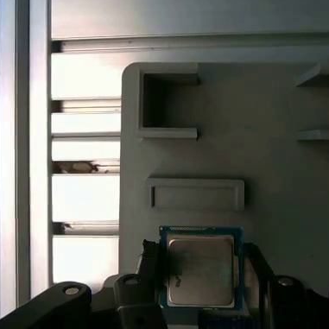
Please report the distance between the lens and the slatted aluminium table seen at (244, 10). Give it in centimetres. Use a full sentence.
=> Relative to the camera, the slatted aluminium table seen at (244, 10) sits at a depth of 21.9cm.
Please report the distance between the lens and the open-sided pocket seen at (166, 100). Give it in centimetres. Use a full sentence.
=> Relative to the camera, the open-sided pocket seen at (166, 100) sits at a depth of 21.2cm.
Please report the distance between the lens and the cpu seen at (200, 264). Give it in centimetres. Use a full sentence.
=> Relative to the camera, the cpu seen at (200, 264) sits at a depth of 14.8cm.
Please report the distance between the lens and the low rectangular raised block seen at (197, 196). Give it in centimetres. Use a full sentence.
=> Relative to the camera, the low rectangular raised block seen at (197, 196) sits at a depth of 20.2cm.
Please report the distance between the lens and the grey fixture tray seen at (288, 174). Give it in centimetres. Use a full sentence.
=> Relative to the camera, the grey fixture tray seen at (288, 174) sits at a depth of 20.7cm.
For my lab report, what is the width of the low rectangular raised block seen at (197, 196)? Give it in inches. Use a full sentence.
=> To grasp the low rectangular raised block seen at (197, 196), the gripper must open about 0.8in.
